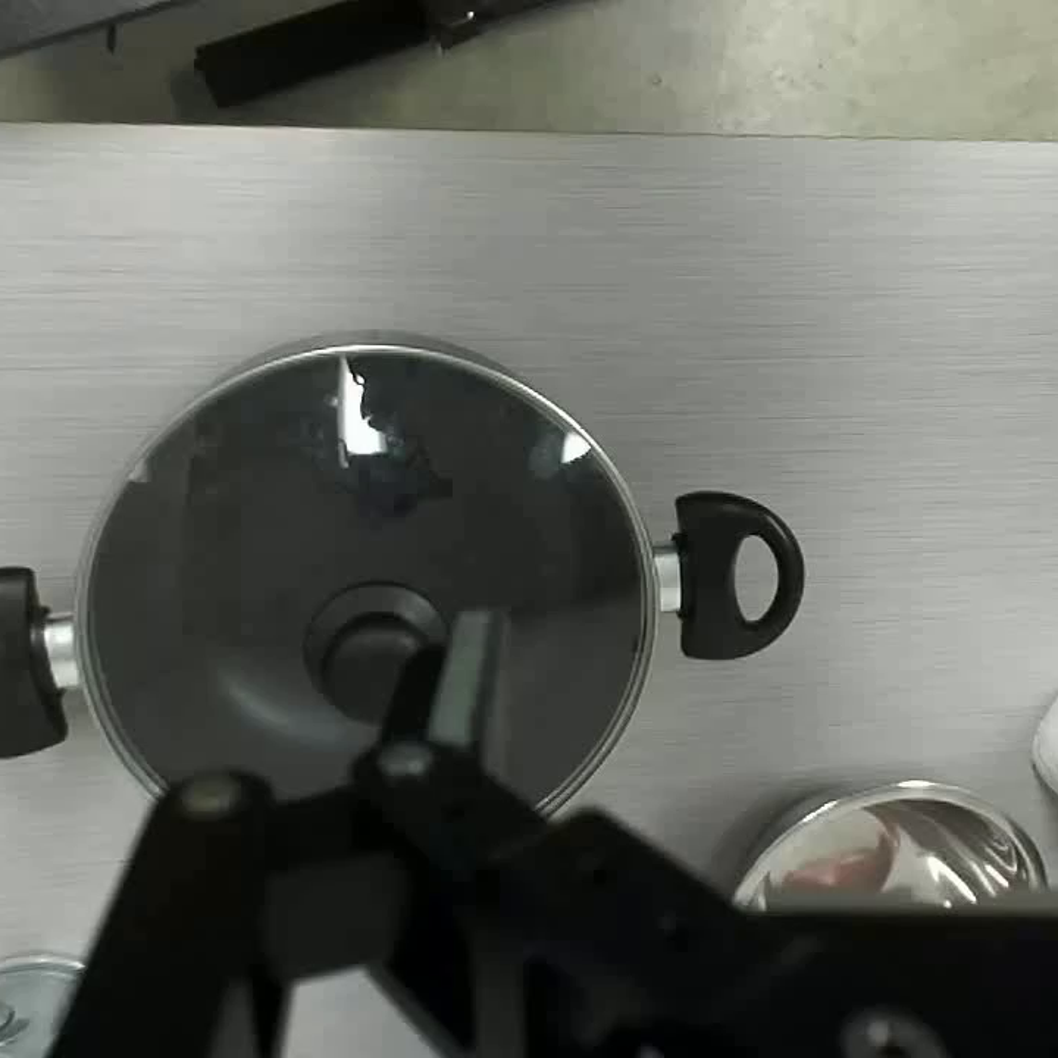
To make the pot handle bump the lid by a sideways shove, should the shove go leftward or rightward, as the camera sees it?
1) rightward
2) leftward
2)

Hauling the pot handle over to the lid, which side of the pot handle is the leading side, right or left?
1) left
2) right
1)

